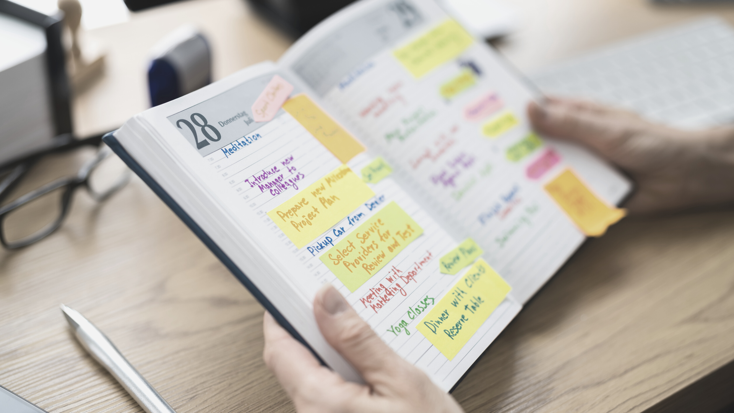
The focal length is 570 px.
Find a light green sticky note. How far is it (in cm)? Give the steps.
Position in the image: (460, 256)
Opposite edges: (441, 270), (478, 245)
Size in pixels = √((478 − 441)² + (270 − 245)²) = 45 px
True size ≈ 2.5 cm
Distance = focal length × true size / size in pixels = 570 × 2.5 / 45 = 31.7 cm
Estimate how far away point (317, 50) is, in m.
0.354
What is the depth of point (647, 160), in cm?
41.3
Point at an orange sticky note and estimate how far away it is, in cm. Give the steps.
Position in the image: (323, 128)
Opposite edges: (288, 99), (355, 154)
Size in pixels = √((355 − 288)² + (154 − 99)²) = 87 px
True size ≈ 4.9 cm
Distance = focal length × true size / size in pixels = 570 × 4.9 / 87 = 32.1 cm
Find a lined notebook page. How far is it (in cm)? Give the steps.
Position in the image: (294, 171)
Opposite edges: (192, 106), (479, 353)
Size in pixels = √((479 − 192)² + (353 − 106)²) = 379 px
True size ≈ 19.1 cm
Distance = focal length × true size / size in pixels = 570 × 19.1 / 379 = 28.7 cm
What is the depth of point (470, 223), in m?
0.347
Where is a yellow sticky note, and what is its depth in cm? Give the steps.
Position in the image: (371, 245)
Opposite edges: (334, 274), (410, 216)
Size in pixels = √((410 − 334)² + (274 − 216)²) = 96 px
True size ≈ 4.9 cm
Distance = focal length × true size / size in pixels = 570 × 4.9 / 96 = 29.1 cm
